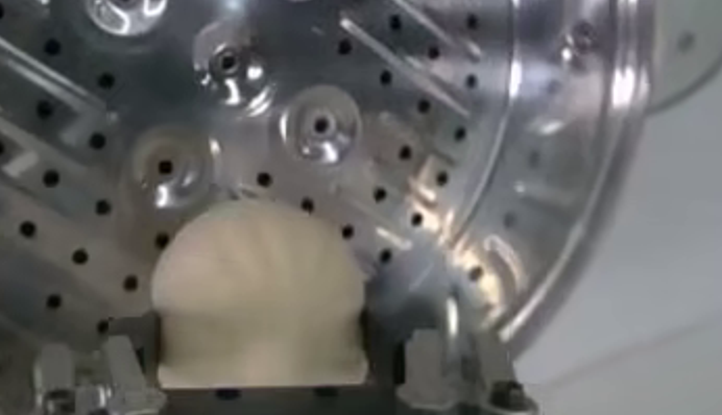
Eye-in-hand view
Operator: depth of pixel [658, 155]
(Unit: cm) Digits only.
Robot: 60.5
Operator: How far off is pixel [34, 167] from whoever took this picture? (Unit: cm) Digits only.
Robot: 26.0
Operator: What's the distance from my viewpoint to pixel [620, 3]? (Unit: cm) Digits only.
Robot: 27.8
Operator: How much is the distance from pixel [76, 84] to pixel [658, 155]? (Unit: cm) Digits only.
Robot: 49.4
